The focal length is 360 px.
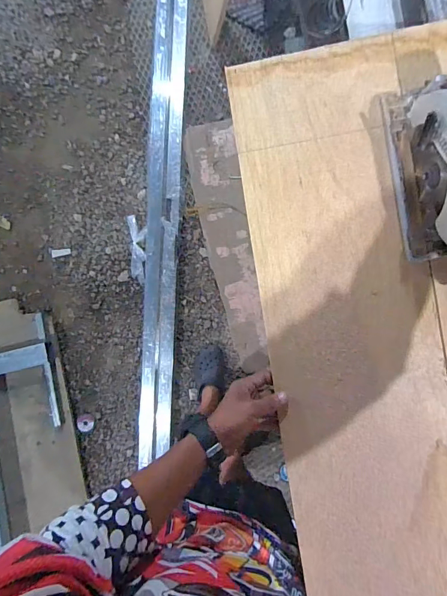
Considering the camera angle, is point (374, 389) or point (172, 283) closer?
point (374, 389)

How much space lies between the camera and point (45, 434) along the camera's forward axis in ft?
4.375

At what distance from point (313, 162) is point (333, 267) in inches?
6.20

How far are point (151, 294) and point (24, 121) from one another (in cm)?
81.5

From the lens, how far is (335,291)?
21.19 inches

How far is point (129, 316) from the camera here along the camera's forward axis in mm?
1407

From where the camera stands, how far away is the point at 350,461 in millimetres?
539

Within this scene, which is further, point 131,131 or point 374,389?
point 131,131

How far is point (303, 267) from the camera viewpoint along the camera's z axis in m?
0.542

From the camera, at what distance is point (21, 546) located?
33.0cm

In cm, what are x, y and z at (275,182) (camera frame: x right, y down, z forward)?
(7.7, -17.2, 54.2)

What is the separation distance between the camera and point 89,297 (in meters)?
1.371

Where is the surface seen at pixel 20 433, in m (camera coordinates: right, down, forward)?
(-0.729, 0.485, 1.308)

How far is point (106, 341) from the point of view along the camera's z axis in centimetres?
139.9

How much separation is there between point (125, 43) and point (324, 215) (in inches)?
49.75

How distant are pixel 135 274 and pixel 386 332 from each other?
98.8 centimetres

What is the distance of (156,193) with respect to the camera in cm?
131.7

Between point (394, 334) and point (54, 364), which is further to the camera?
point (54, 364)

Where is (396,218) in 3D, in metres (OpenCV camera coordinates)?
(0.249, -0.114, 0.524)

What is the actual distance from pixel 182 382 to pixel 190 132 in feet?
3.001

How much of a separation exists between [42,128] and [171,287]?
31.07 inches
